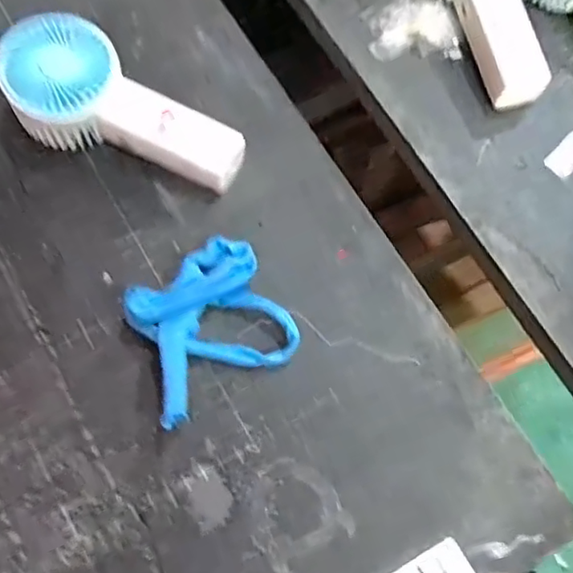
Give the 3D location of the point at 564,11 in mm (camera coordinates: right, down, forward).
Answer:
(173, -169, 394)

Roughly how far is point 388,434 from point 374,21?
26.3 cm

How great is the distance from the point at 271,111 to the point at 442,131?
10.5 centimetres

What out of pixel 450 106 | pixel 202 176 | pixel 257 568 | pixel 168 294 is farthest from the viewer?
pixel 450 106

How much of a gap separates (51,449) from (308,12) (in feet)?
1.042

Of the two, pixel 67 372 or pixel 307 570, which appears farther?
pixel 67 372

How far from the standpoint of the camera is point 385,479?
297mm

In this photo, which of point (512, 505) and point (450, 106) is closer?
point (512, 505)

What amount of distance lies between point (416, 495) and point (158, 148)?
0.235 m

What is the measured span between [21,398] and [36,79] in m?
0.172

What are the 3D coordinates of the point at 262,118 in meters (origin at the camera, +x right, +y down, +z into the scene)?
(-0.015, -0.101, 0.379)

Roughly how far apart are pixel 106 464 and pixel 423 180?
0.814 ft

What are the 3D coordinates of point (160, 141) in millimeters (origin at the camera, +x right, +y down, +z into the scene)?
(-70, -78, 339)

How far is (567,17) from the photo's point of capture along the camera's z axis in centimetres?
39.7

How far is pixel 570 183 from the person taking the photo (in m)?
0.363

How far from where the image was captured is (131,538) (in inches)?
11.05

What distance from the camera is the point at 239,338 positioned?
0.323 m

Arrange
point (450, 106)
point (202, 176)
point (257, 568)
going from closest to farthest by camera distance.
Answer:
1. point (257, 568)
2. point (202, 176)
3. point (450, 106)

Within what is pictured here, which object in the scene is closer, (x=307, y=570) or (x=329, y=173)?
(x=307, y=570)

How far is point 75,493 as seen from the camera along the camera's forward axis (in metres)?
0.288

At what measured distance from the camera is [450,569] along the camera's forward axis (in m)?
0.278

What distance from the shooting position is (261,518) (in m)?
0.287

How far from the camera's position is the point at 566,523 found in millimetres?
285
